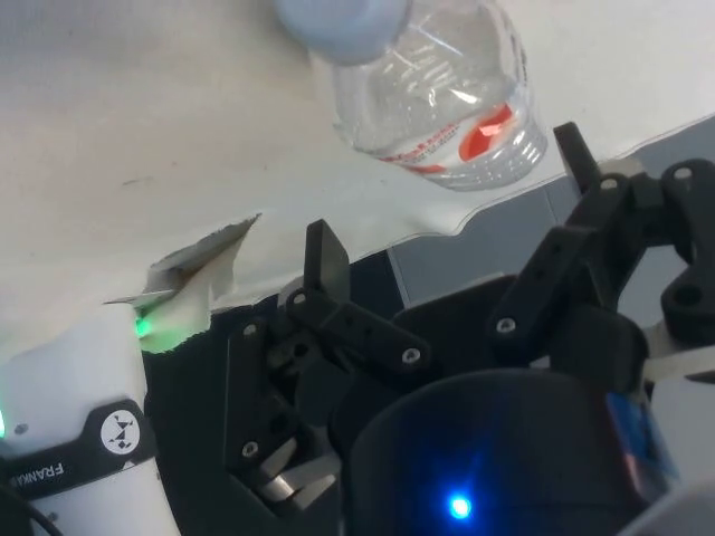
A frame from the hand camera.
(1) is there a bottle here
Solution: yes
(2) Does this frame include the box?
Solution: no
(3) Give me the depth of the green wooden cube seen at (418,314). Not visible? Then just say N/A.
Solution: N/A
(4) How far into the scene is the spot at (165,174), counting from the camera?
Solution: Estimated at 14.4 in.
